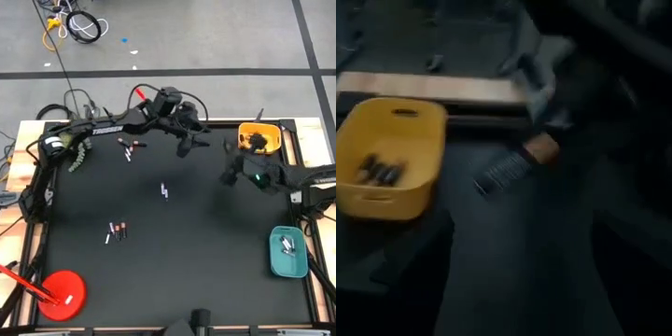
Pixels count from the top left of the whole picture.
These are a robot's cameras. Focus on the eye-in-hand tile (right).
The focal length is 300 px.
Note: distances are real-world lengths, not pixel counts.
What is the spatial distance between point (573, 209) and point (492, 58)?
229.7 centimetres

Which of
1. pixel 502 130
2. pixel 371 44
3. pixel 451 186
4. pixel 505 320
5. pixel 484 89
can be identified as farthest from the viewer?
pixel 371 44

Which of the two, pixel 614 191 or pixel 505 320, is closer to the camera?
pixel 505 320

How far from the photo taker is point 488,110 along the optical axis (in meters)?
0.440

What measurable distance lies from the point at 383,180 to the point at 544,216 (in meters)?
0.179

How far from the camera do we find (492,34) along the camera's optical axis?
280.9 centimetres

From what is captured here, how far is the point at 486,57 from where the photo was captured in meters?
2.437

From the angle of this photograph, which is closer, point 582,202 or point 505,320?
point 505,320

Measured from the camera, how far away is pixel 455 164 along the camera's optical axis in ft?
1.211

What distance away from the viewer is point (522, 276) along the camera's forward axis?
276mm

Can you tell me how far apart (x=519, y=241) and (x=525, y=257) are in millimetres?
18

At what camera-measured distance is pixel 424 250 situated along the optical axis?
75 millimetres

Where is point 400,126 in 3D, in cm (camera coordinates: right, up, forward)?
(-12.9, 5.2, 37.1)

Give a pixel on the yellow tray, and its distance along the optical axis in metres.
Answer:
(380, 160), 0.344 metres

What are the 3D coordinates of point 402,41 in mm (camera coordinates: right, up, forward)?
(-831, 1036, 2438)

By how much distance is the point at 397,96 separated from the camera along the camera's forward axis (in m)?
0.437

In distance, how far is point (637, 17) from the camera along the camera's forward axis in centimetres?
16.7

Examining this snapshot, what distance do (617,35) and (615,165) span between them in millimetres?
286
